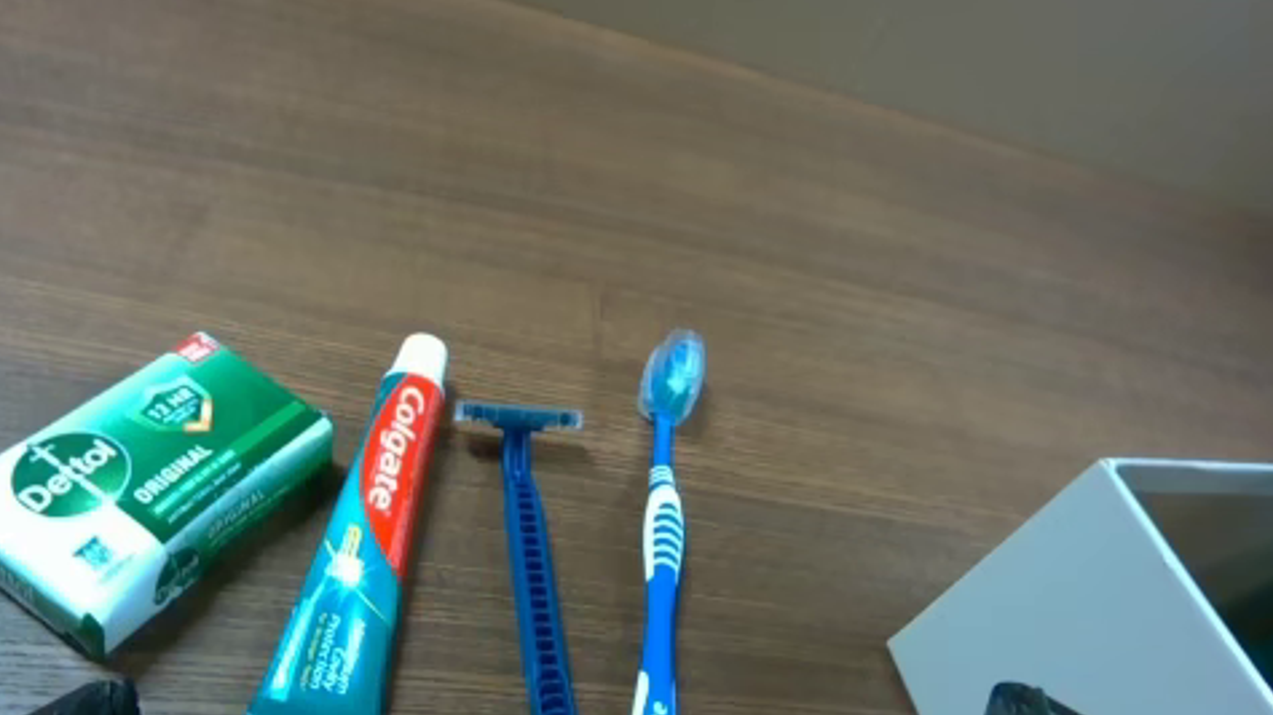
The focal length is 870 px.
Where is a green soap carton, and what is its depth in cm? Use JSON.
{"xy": [89, 520], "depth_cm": 21.3}
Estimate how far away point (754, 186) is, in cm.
48.5
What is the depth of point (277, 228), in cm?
34.9
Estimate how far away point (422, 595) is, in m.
0.257
